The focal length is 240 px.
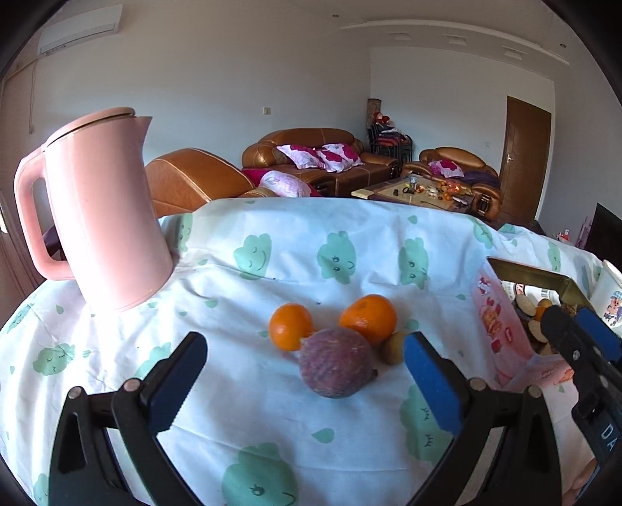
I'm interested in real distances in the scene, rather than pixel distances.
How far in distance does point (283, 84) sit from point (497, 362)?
319.7cm

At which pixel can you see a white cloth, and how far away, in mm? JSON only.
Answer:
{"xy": [248, 420], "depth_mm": 130}

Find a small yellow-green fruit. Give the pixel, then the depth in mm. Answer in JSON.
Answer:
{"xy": [392, 346], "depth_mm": 164}

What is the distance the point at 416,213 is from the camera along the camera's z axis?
10.63 inches

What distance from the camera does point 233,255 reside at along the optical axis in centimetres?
27.3

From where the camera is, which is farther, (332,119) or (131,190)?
(332,119)

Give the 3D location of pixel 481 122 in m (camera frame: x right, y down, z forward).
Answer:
(2.967, -2.395, 2.579)

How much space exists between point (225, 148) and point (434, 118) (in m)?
3.486

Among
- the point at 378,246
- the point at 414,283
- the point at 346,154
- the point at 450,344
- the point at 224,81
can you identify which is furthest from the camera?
the point at 346,154

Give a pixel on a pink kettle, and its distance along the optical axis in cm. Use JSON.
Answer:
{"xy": [105, 210], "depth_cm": 17.0}

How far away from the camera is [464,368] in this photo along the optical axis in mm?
153

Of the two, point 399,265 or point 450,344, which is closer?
point 450,344

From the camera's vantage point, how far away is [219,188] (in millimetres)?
992

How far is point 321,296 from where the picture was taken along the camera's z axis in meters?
0.239

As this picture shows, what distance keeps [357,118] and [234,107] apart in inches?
97.07

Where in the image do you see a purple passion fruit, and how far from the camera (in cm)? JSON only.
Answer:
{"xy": [336, 362], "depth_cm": 12.9}

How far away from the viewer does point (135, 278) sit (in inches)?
8.54

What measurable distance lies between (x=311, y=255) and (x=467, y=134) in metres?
4.382

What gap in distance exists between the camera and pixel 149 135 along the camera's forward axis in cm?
153.8

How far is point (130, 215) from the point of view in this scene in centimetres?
19.9

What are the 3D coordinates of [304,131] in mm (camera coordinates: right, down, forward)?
(14, -1673, 2628)
